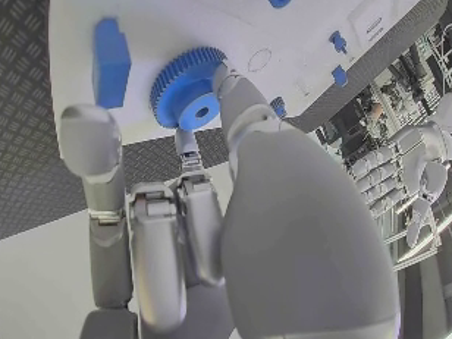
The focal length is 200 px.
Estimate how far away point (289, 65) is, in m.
0.20
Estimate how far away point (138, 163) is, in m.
0.20
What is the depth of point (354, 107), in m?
1.75
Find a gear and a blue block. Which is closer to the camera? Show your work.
Gear: pixel (190, 90), depth ≈ 11.7 cm
Blue block: pixel (113, 59), depth ≈ 5.7 cm
Compare the depths: 5.7 < 11.7
Answer: blue block
